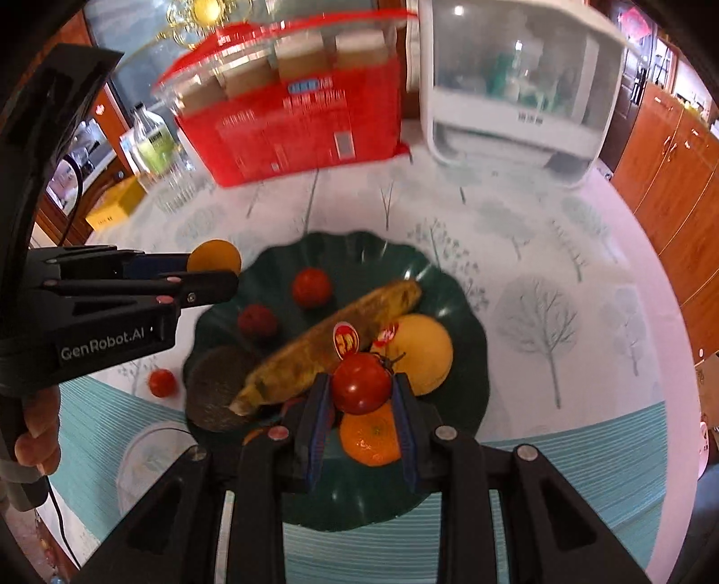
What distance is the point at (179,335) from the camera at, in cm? 24.2
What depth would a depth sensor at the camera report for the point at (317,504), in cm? 14.8
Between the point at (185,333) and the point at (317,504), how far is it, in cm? 20.8
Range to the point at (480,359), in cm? 17.5
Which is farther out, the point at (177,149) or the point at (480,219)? point at (177,149)
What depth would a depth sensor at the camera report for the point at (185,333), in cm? 24.2
